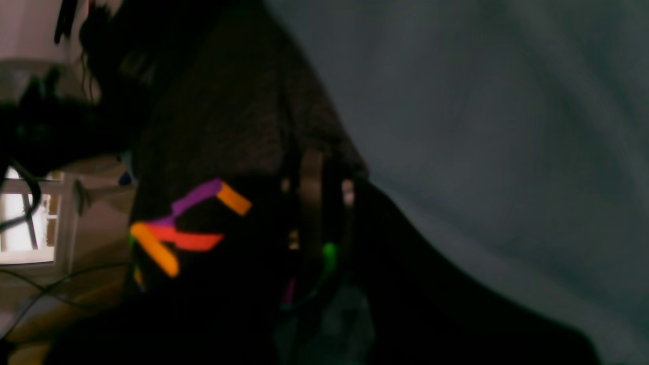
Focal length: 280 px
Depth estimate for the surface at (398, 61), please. 12.6cm
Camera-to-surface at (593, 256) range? 8.4cm
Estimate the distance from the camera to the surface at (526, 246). 9.5cm
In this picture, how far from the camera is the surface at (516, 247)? 9.7cm
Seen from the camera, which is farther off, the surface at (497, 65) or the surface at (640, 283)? The surface at (497, 65)
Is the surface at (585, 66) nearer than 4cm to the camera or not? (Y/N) N
